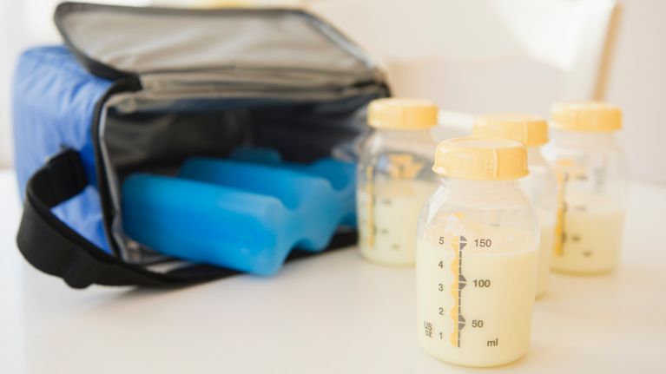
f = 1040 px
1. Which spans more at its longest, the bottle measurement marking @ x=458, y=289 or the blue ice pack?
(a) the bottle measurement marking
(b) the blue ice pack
(b)
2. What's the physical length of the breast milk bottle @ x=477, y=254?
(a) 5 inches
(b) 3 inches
(a)
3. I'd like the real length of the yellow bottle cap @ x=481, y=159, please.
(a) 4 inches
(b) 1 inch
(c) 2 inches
(c)
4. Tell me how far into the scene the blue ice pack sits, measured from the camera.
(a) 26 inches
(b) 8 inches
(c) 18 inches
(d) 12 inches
(a)
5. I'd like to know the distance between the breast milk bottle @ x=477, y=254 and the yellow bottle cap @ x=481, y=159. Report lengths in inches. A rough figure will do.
2 inches
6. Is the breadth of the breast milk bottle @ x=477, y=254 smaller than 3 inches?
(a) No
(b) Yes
(b)
